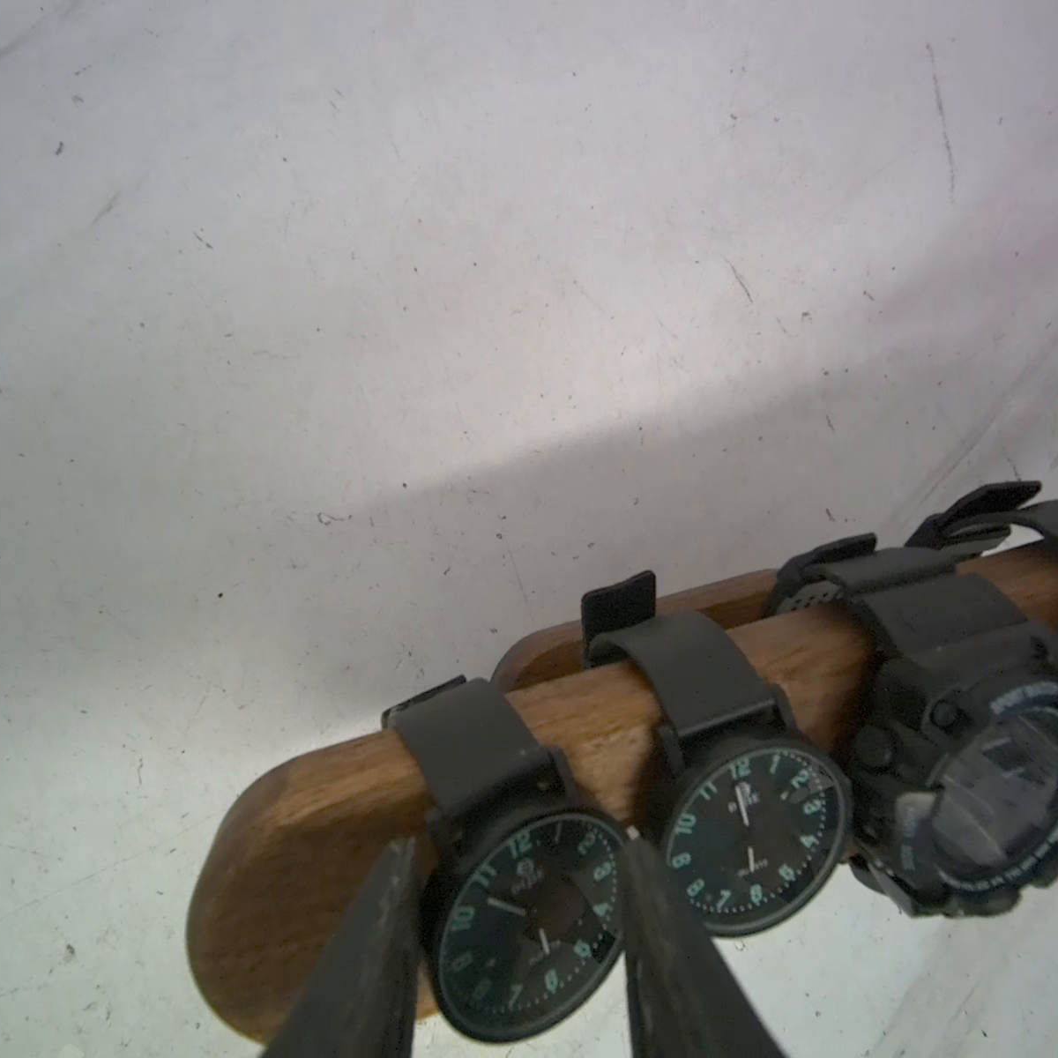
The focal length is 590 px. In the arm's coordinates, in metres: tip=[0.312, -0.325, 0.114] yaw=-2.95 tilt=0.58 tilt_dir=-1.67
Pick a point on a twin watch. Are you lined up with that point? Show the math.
Twin watch: at (752, 842)
Where the gripper would land: (503, 865)
Error right in the image ≈ 0.044 m
Error up in the image ≈ 0.000 m
Image right, in the arm's axes = (cos(yaw), sin(yaw)) = (cos(-2.95), sin(-2.95)) = (-0.982, -0.190)
Image up, in the arm's axes = (-sin(yaw), cos(yaw)) = (0.190, -0.982)
Move = error right · image right + error up · image up = 0.044 · (-0.982, -0.190) + 0.000 · (0.190, -0.982) = (-0.043, -0.008) m
Goal = tip + move = (0.312, -0.325) + (-0.043, -0.008) = (0.269, -0.333) m
Length of the move = √((-0.043)² + (-0.008)²) = 0.044 m
Lined up (within 0.02 m)? 0.044 ≥ 0.02, so no
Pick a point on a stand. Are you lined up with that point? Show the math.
Stand: at (331, 806)
Where the gripper would land: (503, 865)
Error right in the image ≈ -0.028 m
Error up in the image ≈ 0.008 m
Image right, in the arm's axes = (cos(yaw), sin(yaw)) = (cos(-2.95), sin(-2.95)) = (-0.982, -0.190)
Image up, in the arm's axes = (-sin(yaw), cos(yaw)) = (0.190, -0.982)
Move = error right · image right + error up · image up = -0.028 · (-0.982, -0.190) + 0.008 · (0.190, -0.982) = (0.029, -0.003) m
Goal = tip + move = (0.312, -0.325) + (0.029, -0.003) = (0.341, -0.328) m
Length of the move = √(0.029² + (-0.003)²) = 0.029 m
Lined up (within 0.02 m)? 0.029 ≥ 0.02, so no
